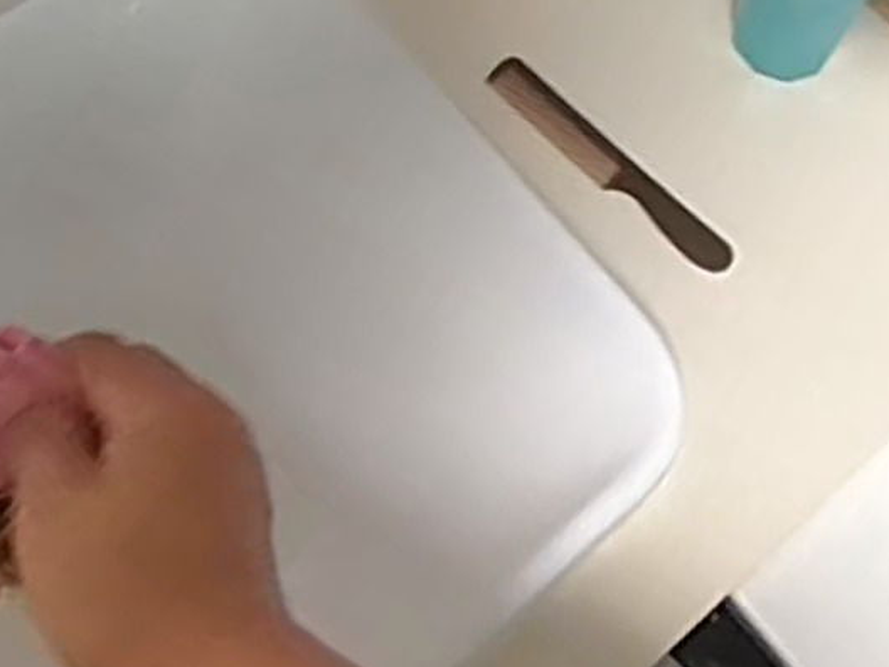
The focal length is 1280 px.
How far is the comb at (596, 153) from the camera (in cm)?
71.9
